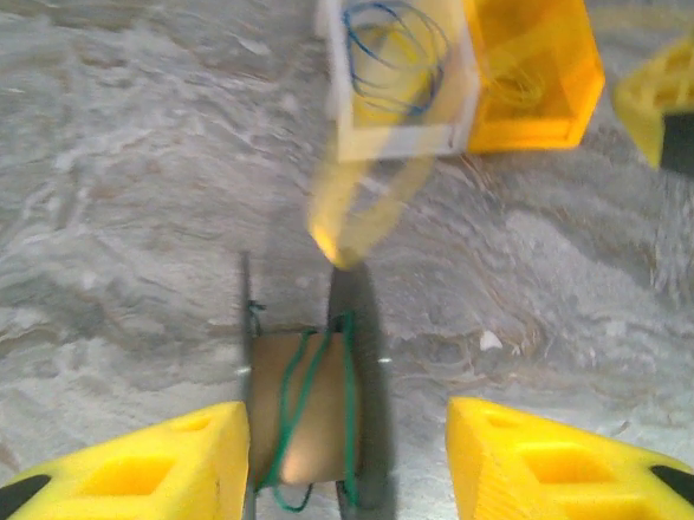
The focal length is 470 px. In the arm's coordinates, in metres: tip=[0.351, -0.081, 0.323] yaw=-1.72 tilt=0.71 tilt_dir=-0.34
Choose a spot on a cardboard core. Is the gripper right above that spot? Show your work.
Cardboard core: pixel (313, 460)
Spot straight below the gripper: (295, 388)
Gap right in the picture ≈ 0.011 m
Gap up in the picture ≈ -0.037 m
Picture right, in the arm's axes = (cos(yaw), sin(yaw)) = (cos(-1.72), sin(-1.72)) = (-0.149, -0.989)
Picture up, in the arm's axes = (-sin(yaw), cos(yaw)) = (0.989, -0.149)
Move = gap right × picture right + gap up × picture up = 0.011 × (-0.149, -0.989) + (-0.037) × (0.989, -0.149) = (-0.038, -0.005) m
New position = tip + move = (0.351, -0.081) + (-0.038, -0.005) = (0.313, -0.086) m
Length of the move = √((-0.038)² + (-0.005)²) = 0.038 m
Lined up (within 0.02 m)? 0.038 ≥ 0.02, so no
